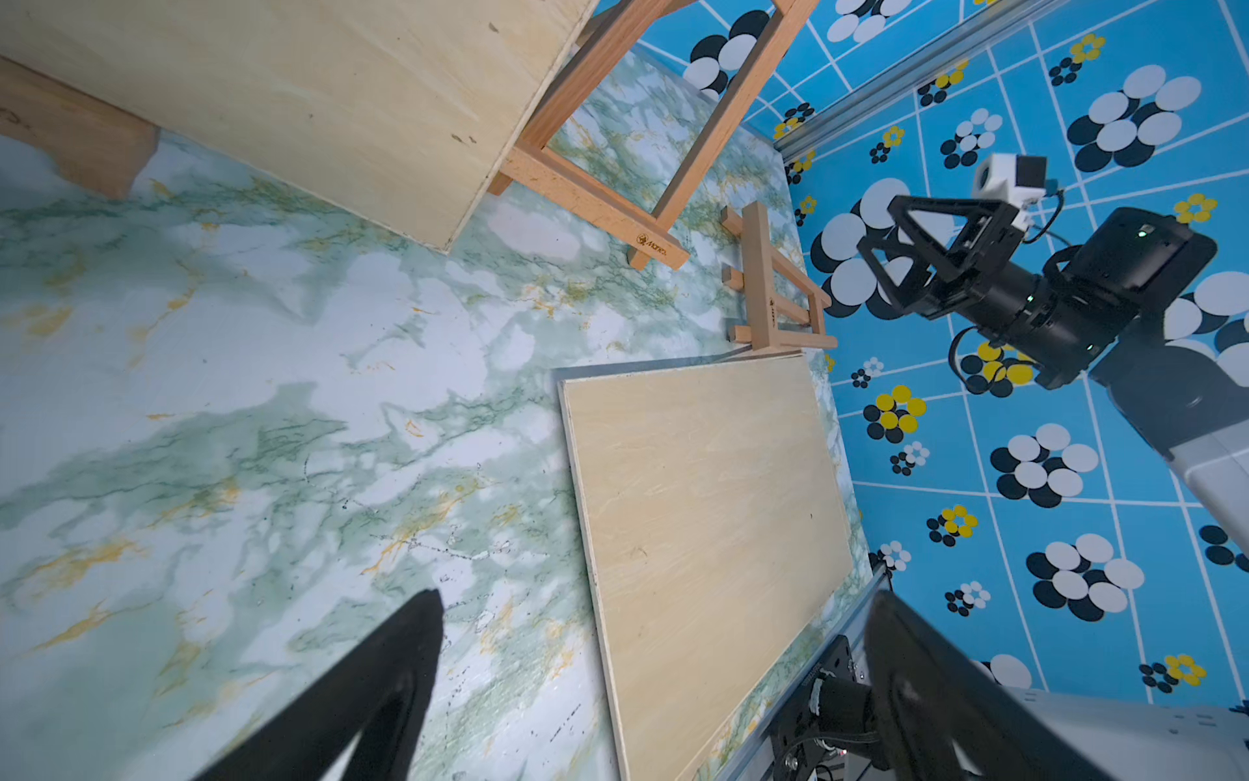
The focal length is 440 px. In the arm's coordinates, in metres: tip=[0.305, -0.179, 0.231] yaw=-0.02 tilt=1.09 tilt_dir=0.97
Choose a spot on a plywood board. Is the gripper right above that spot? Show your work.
Plywood board: at (709, 502)
Where the gripper would land: (356, 574)
Offset right in the picture ≈ 0.313 m
Offset up in the picture ≈ 0.054 m
Picture right, in the arm's axes = (cos(yaw), sin(yaw)) = (cos(-0.02), sin(-0.02)) = (1.000, -0.020)
Picture up, in the arm's axes = (-sin(yaw), cos(yaw)) = (0.020, 1.000)
Move = offset right * picture right + offset up * picture up = 0.313 * (1.000, -0.020) + 0.054 * (0.020, 1.000) = (0.314, 0.048) m
New position = tip + move = (0.305, -0.179) + (0.314, 0.048) = (0.619, -0.131) m
Distance to move = sqrt(0.314^2 + 0.048^2) = 0.318 m
Lined up (within 0.02 m)? 0.318 >= 0.02, so no
